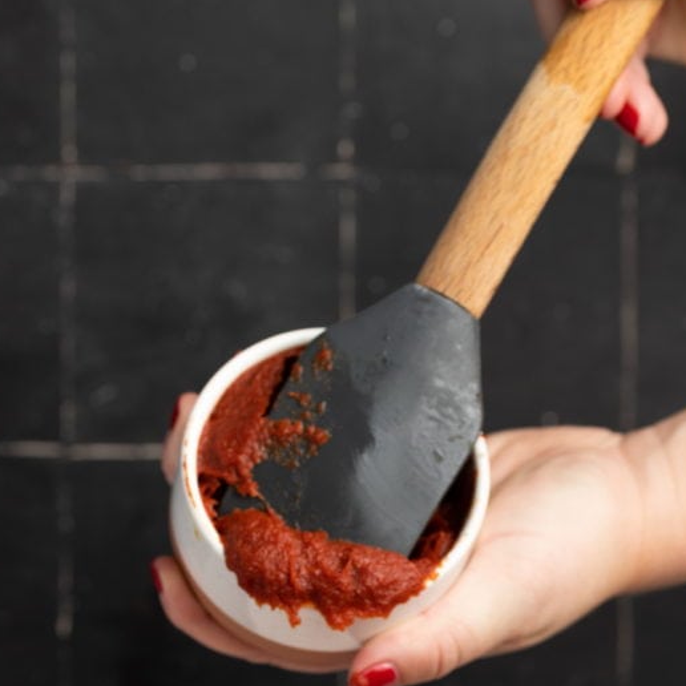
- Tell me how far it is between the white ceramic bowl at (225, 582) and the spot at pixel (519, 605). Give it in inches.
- ~4.2 inches
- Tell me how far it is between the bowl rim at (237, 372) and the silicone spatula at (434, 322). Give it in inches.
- ~2.5 inches
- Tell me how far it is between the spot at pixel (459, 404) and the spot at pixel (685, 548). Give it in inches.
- ~6.7 inches
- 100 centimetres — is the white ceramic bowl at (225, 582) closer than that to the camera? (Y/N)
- Y
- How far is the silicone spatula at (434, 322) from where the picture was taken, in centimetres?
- Somewhere near 73.4 centimetres.
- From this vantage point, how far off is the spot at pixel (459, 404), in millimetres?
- The spot at pixel (459, 404) sits about 732 millimetres away.
